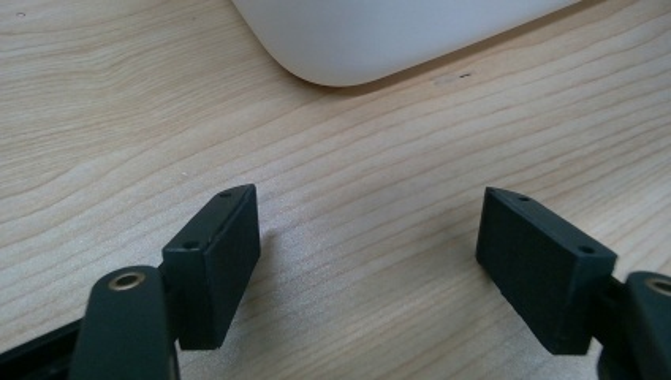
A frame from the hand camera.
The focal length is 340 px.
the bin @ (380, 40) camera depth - 4.5 in.
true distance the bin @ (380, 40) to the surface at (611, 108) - 3.9 in.
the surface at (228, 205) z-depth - 3.2 in.
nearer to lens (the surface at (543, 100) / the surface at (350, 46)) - The surface at (350, 46).
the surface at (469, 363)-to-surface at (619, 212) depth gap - 0.8 in.
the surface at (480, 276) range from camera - 4.2 in.
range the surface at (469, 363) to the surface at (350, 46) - 4.0 in.
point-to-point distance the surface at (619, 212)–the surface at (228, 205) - 5.0 in.
